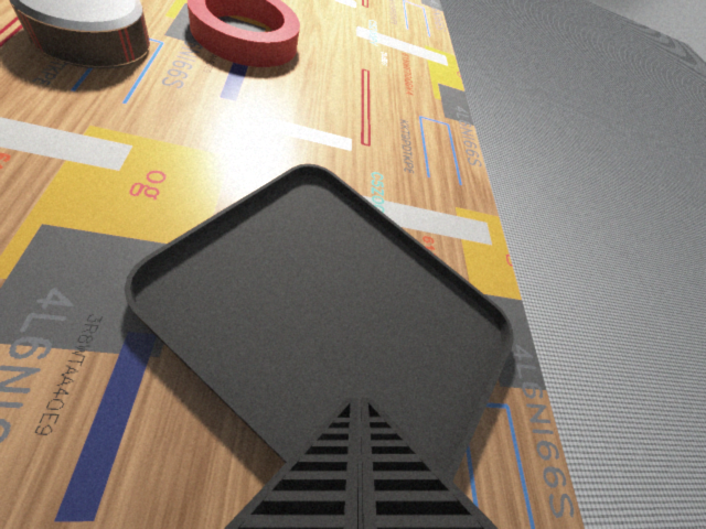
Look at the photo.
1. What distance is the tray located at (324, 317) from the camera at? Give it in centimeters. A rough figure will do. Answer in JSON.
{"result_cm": 21}
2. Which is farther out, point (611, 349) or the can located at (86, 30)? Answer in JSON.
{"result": "point (611, 349)"}
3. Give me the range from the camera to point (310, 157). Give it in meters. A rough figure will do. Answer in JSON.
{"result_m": 0.28}
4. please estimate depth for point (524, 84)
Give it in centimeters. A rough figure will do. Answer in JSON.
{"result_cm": 210}
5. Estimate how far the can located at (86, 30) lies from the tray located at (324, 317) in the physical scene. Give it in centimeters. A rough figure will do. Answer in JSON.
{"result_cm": 27}
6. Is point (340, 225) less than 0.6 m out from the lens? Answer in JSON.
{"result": true}
